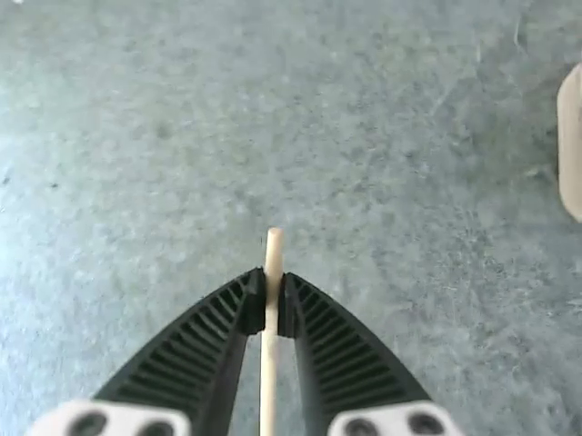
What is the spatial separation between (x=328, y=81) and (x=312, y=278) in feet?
0.38

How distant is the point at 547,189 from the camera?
0.18m

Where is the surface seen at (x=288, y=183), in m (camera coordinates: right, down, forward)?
(-0.007, -0.021, 0.251)

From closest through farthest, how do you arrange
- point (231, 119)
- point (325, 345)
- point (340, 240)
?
1. point (325, 345)
2. point (340, 240)
3. point (231, 119)

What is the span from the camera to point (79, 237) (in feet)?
1.14

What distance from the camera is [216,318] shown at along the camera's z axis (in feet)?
0.36

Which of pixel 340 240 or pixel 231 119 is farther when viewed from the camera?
pixel 231 119

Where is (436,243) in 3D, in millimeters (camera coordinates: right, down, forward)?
(69, 13, 207)

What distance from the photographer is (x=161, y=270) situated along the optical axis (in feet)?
0.98

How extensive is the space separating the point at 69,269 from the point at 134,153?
120 mm

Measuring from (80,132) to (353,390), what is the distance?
35.7 cm

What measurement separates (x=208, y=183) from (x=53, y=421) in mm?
219

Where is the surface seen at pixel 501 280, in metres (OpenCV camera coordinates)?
(0.094, 0.029, 0.192)

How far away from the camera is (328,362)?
0.308 feet

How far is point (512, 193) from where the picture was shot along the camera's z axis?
192 mm

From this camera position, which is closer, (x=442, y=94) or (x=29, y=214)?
(x=442, y=94)

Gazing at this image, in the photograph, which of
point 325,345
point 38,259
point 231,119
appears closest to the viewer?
point 325,345

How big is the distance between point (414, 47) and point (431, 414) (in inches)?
7.66

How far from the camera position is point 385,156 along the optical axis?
22.2cm

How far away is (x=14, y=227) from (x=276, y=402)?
32.2cm

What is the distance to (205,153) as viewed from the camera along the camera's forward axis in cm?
28.5

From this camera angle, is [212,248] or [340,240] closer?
[340,240]

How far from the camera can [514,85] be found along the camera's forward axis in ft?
0.64
